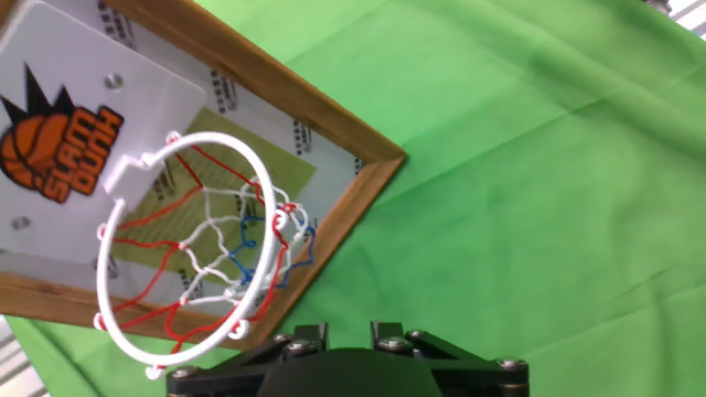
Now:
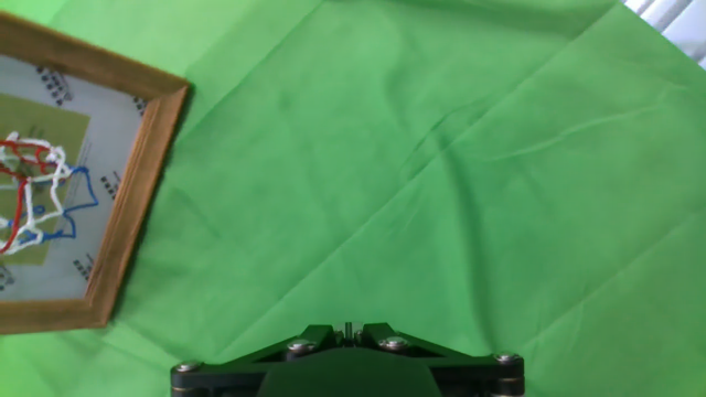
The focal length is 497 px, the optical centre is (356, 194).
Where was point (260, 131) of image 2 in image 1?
[461, 220]
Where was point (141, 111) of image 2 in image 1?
[357, 171]
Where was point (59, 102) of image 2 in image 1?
[299, 152]
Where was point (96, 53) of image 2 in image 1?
[346, 117]
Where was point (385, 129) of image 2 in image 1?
[596, 260]
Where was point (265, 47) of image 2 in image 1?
[491, 141]
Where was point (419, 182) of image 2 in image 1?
[618, 326]
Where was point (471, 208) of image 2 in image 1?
[668, 373]
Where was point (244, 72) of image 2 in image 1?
[462, 158]
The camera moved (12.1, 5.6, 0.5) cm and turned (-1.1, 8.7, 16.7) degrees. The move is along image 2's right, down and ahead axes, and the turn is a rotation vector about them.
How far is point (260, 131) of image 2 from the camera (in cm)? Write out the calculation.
In image 1: (461, 220)
Lens distortion: small
Corrected for the turn = (461, 220) rotated by (1.1, -8.7, -16.7) degrees = (387, 190)
Parallax in x = 387 - 260 = 127 px
Pixels from centre = 387 - 356 = 31 px
Depth = (focal length × move right - pixels from centre × move ahead) / parallax = (497 × 12.1 - 31 × 0.5) / 127 = (6013.7 - 15.5) / 127 = 5998.2 / 127 = 47.2 cm
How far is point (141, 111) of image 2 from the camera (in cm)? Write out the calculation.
In image 1: (357, 171)
Lens distortion: small
Corrected for the turn = (357, 171) rotated by (1.1, -8.7, -16.7) degrees = (274, 173)
Parallax in x = 274 - 141 = 133 px
Pixels from centre = 274 - 356 = -82 px
Depth = (focal length × move right - pixels from centre × move ahead) / parallax = (497 × 12.1 - (-82) × 0.5) / 133 = (6013.7 - (-41)) / 133 = 6054.7 / 133 = 45.5 cm
